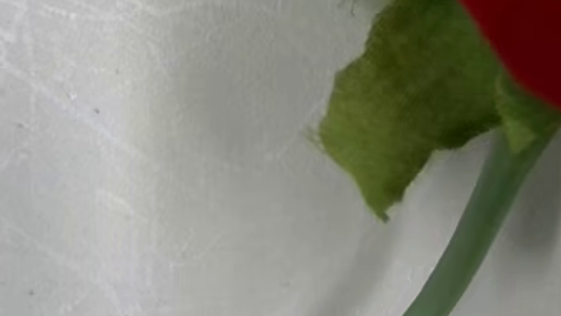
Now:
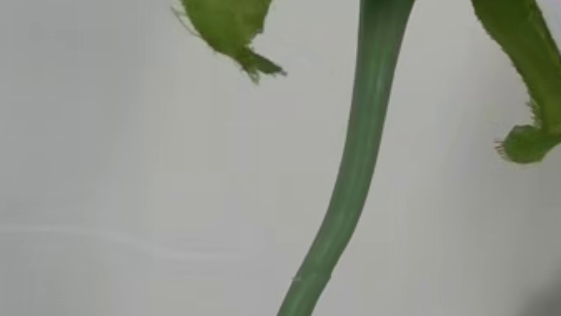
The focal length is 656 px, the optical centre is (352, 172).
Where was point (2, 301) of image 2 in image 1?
out of view
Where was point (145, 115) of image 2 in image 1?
out of view
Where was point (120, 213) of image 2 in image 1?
out of view
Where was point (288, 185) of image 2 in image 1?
out of view
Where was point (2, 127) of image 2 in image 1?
out of view
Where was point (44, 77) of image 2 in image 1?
out of view
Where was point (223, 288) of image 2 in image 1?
out of view
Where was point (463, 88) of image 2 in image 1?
out of view
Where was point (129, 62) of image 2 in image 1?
out of view
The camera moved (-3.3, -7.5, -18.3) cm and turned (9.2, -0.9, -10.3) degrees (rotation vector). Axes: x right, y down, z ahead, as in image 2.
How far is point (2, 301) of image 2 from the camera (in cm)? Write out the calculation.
Same point in image 1: out of view, so can't triangulate
Estimated depth ≈ 27.0 cm
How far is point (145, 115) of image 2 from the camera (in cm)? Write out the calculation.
Same point in image 1: out of view, so can't triangulate
Estimated depth ≈ 26.8 cm
